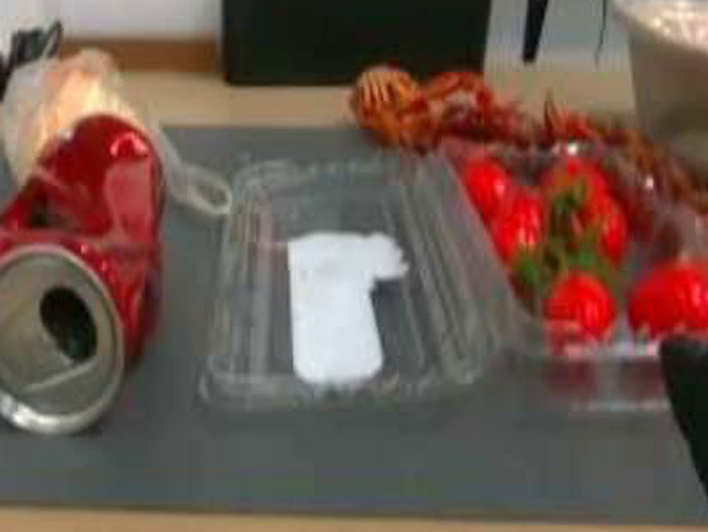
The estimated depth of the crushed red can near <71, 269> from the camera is 10.6 inches.
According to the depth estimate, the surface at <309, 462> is 11.2 inches from the camera.
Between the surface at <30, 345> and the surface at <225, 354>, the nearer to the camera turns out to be the surface at <30, 345>.
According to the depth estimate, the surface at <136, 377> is 12.8 inches from the camera.
